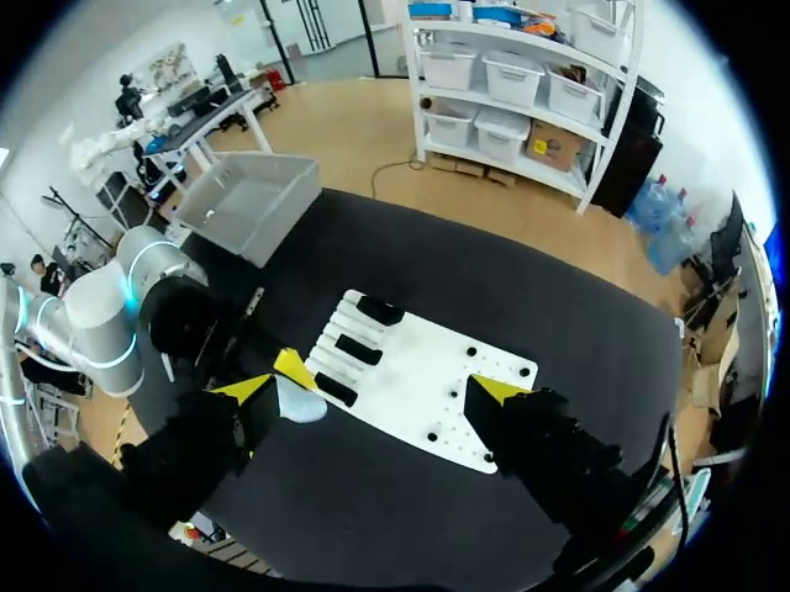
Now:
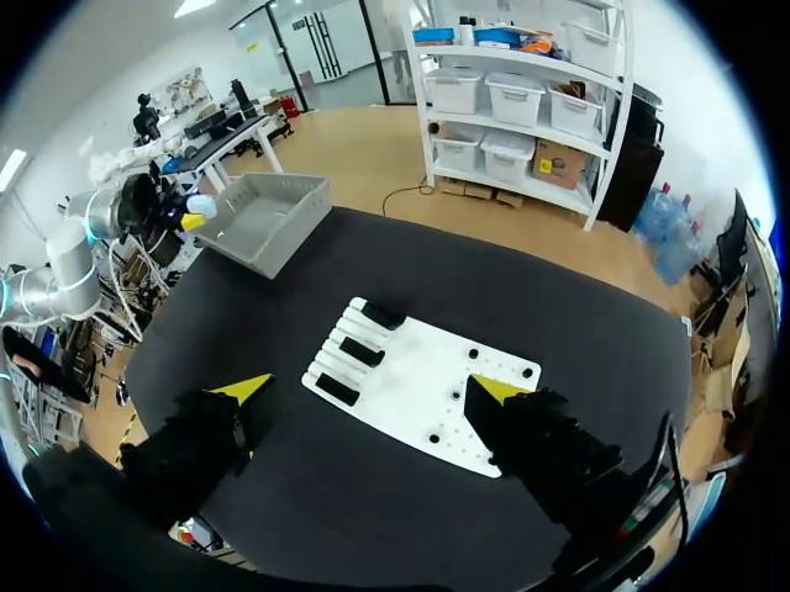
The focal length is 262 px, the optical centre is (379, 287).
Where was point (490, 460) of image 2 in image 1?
[487, 457]
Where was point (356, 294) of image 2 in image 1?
[350, 286]
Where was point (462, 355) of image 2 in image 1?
[460, 353]
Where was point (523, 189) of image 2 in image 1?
[516, 168]
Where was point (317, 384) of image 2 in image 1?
[314, 382]
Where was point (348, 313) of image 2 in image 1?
[342, 307]
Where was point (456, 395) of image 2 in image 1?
[454, 393]
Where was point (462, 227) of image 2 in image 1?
[452, 204]
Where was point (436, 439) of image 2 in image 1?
[434, 437]
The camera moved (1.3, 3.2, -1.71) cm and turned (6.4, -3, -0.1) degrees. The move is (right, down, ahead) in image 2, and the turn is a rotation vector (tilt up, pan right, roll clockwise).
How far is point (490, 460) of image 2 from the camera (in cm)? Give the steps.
Same point in image 1: (487, 457)
Lens distortion: too large to triangulate
Depth ≈ 24.2 cm
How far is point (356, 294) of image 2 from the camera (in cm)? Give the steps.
Same point in image 1: (350, 286)
Lens distortion: small
With the camera's turn undone = (350, 286) rotated by (-6.4, 3, 0.1) degrees = (364, 315)
Parallax in y = 315 - 294 = 21 px
Pixels from centre = 315 - 287 = 28 px
Depth = (focal length · move down - pixels from centre · move ahead) / parallax = (262 · 3.2 - 28 · (-1.71)) / 21 = (838.4 - (-47.88)) / 21 = 886.28 / 21 = 42.2 cm
